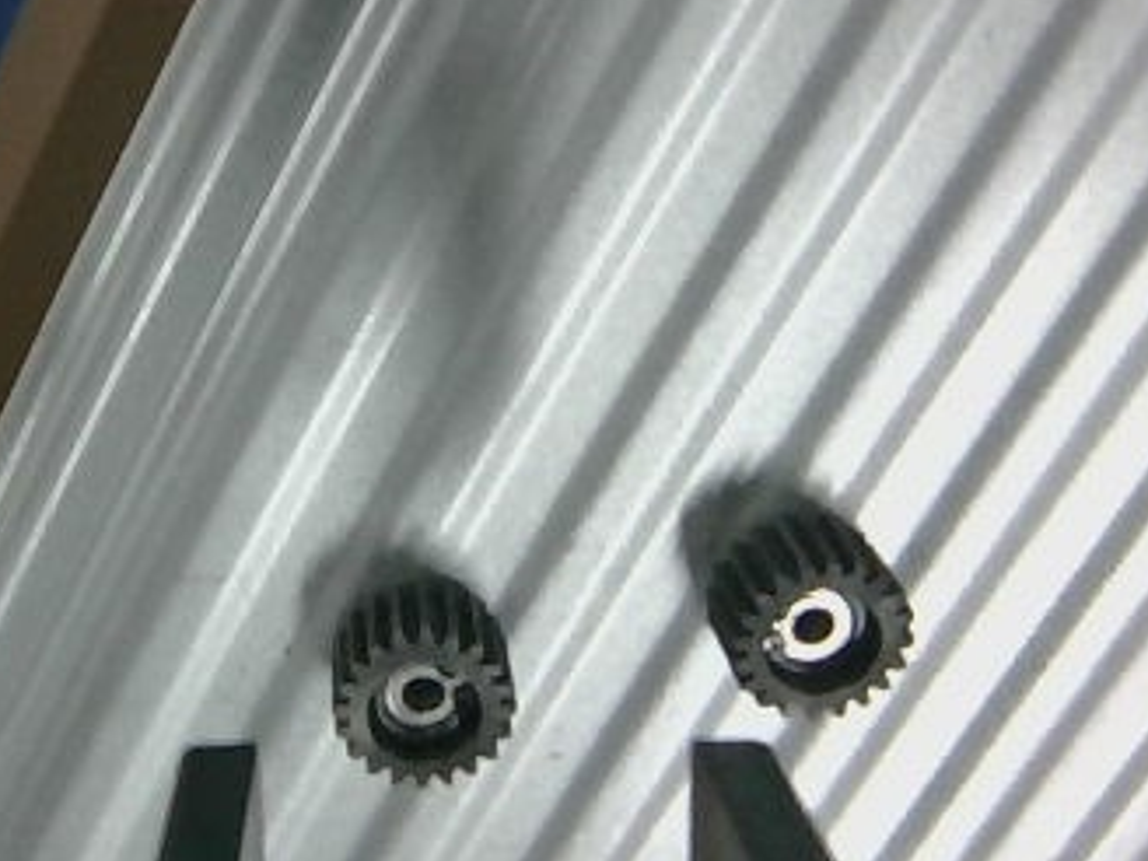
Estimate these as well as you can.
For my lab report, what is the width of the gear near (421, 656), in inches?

0.8 in

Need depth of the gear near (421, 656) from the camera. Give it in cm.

18.5 cm

